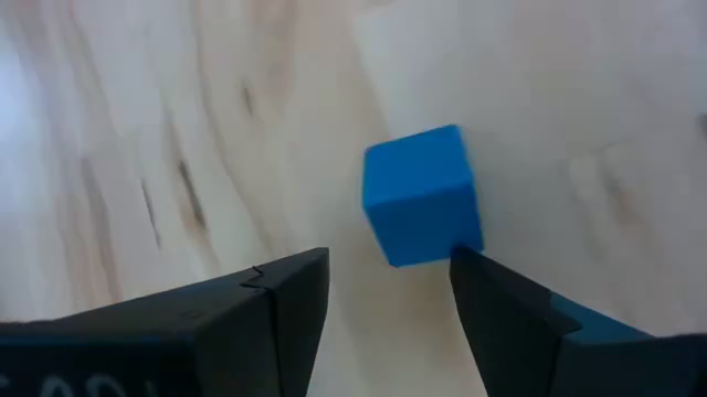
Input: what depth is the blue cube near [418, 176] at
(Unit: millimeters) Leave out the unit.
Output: 97
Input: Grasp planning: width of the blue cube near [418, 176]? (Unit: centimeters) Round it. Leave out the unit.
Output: 3
